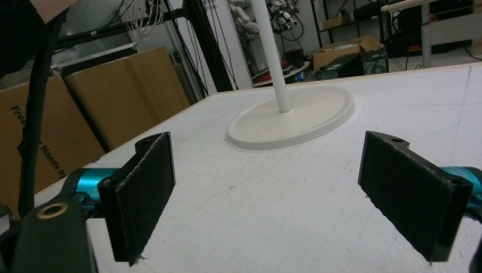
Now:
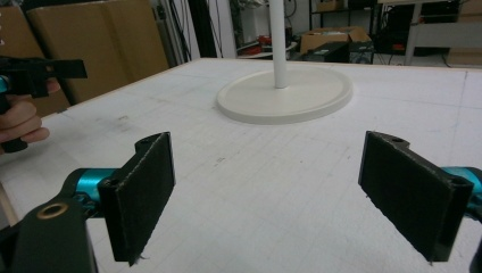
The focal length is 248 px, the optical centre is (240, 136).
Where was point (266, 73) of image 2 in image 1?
[273, 99]
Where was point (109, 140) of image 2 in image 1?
hidden
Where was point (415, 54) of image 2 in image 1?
[433, 52]
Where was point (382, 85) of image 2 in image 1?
[384, 94]
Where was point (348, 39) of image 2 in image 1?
[360, 49]
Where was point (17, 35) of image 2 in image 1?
[58, 99]
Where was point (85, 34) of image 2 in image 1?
[113, 88]
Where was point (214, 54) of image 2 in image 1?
[229, 86]
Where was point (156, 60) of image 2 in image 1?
[177, 101]
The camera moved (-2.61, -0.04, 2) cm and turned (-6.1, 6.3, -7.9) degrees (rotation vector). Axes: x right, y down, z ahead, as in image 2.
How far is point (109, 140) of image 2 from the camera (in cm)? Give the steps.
In image 1: hidden, so can't triangulate
Estimated depth ≈ 34.9 cm
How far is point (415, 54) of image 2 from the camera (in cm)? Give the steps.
In image 1: (433, 52)
Lens distortion: small
Without the rotation = (433, 52) rotated by (6.1, -6.3, 7.9) degrees = (409, 54)
Parallax in x = 409 - 415 = -6 px, too small to triangulate
Estimated depth ≈ 238.7 cm
